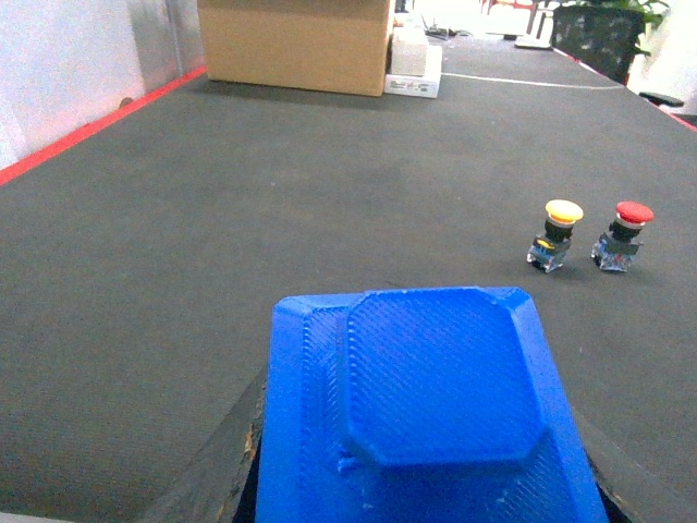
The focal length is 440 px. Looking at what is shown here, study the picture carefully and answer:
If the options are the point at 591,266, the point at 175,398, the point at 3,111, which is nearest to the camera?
the point at 175,398

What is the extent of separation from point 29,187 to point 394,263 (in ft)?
1.753

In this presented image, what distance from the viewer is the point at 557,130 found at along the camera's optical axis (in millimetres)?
1002

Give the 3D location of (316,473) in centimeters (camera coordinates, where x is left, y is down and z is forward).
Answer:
(0.6, 2.8, 6.1)

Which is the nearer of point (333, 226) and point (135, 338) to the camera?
point (135, 338)

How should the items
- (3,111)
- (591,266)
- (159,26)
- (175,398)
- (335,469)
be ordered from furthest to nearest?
(159,26)
(3,111)
(591,266)
(175,398)
(335,469)

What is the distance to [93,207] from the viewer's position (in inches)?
23.24

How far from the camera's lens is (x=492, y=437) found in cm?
6.1

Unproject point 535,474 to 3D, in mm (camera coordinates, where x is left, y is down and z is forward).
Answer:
(-25, 28, 61)

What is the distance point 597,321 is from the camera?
0.452m

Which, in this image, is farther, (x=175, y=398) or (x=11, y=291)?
(x=11, y=291)

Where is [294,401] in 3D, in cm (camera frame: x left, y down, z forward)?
(1.0, 1.9, 6.6)

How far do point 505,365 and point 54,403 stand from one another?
1.275 feet

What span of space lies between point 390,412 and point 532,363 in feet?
0.076

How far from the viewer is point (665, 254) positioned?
22.29 inches

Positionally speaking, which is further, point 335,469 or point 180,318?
point 180,318

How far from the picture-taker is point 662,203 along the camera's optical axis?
27.91 inches

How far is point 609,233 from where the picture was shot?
0.520m

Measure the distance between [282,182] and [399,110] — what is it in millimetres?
480

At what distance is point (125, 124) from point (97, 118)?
0.249 ft

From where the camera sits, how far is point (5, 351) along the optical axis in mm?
380

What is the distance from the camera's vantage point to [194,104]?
98.5 cm

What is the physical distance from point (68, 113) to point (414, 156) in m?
0.635
